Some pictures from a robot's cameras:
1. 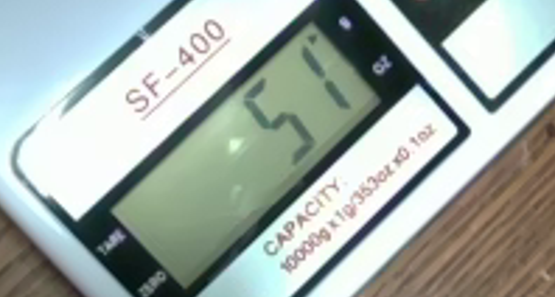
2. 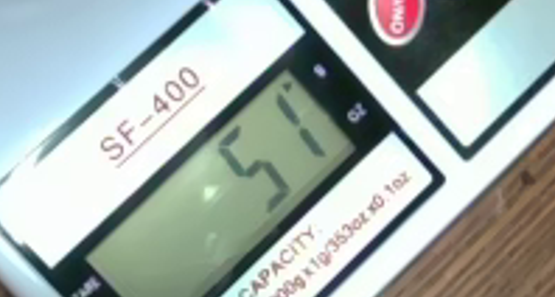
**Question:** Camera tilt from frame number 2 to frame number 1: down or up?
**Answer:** Down.

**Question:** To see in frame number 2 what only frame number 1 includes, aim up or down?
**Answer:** Down.

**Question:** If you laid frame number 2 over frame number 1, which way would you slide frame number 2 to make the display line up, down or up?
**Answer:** Up.

